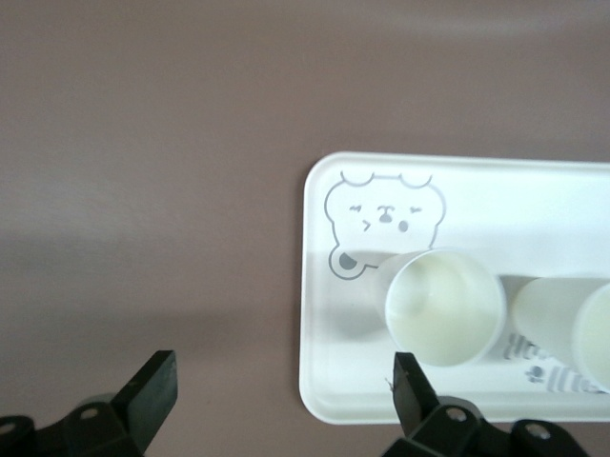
OK, so which way does the cup need to be slid to line up with the gripper, left or right in this view? Format: JSON
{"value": "left"}
Looking at the picture, is the tray at (532,218) down or up from the cup? Just say which. Format: JSON
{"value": "up"}
Hey, if I nudge the gripper 0.09 m forward, are the fingertips going to end up past the cup? Format: JSON
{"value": false}
